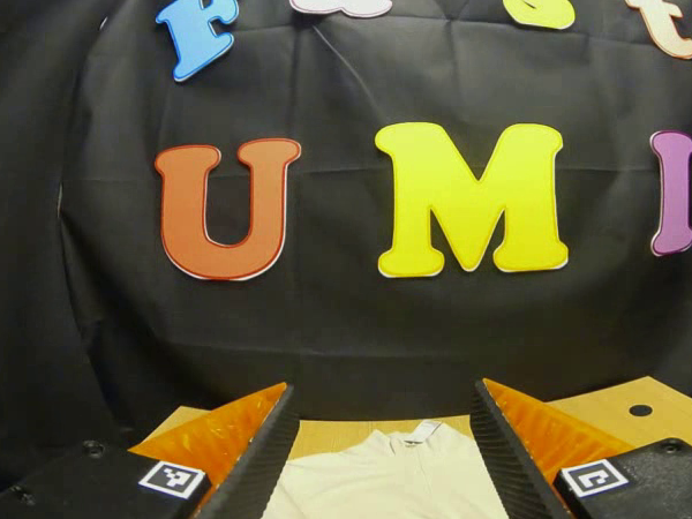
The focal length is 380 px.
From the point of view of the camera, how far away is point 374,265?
62.2cm

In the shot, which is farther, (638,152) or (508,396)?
(638,152)

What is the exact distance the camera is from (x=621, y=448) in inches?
2.75

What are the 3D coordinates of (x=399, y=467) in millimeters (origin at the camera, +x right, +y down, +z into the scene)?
(70, 368, 483)

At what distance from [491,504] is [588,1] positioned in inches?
46.27

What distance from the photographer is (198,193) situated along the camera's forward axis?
0.651 meters

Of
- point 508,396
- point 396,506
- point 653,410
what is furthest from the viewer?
point 653,410

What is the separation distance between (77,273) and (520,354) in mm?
921

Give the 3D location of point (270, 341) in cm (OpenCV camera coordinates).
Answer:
(-14.2, 17.4, 66.1)

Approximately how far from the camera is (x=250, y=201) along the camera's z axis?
64.4 centimetres

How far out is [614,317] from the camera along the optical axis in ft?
1.928

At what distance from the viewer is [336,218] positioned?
623 mm

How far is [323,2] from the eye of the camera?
59.2 cm

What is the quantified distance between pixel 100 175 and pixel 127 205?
102mm

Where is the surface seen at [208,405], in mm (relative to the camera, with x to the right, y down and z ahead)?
(-309, 363, 713)

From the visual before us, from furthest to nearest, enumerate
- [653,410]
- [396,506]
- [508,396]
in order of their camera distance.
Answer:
[653,410], [396,506], [508,396]

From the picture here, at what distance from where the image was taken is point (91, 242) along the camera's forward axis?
25.01 inches

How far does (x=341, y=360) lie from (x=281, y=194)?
354 mm

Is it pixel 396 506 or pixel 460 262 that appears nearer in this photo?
pixel 396 506

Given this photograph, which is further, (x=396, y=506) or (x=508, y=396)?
(x=396, y=506)

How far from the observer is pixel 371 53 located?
59.2 cm

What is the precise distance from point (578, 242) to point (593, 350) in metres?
0.258

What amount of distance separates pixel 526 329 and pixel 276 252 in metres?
0.481
